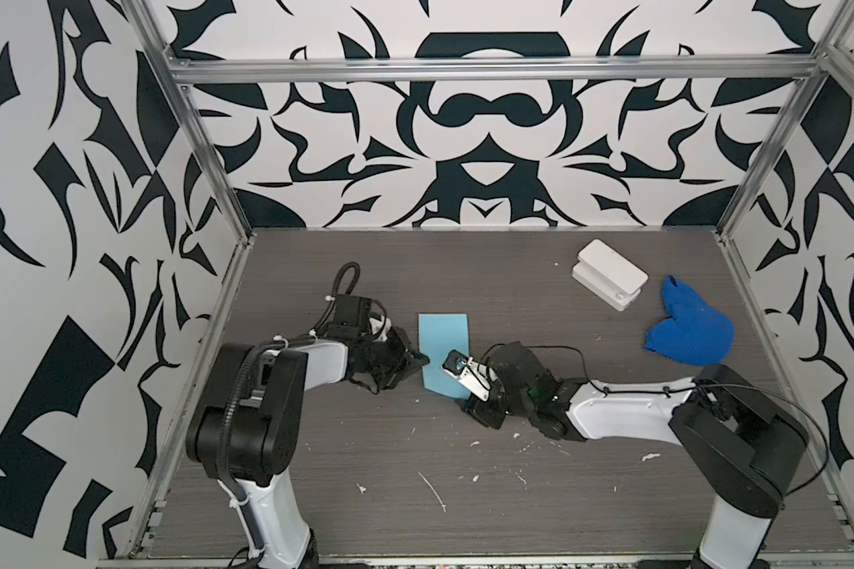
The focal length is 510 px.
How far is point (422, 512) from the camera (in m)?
0.839
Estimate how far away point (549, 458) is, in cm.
88.6
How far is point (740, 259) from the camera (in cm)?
125.4
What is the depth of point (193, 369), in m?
1.057
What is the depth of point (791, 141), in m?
1.057
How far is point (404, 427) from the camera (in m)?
0.932
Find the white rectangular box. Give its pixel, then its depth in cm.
(610, 276), 107.1 cm
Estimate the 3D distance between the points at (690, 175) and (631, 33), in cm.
38.3
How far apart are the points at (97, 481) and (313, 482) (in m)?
0.319
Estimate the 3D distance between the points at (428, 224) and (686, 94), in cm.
63.9
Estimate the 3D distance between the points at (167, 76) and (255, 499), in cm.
80.4
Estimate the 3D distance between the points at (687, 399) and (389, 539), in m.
0.529
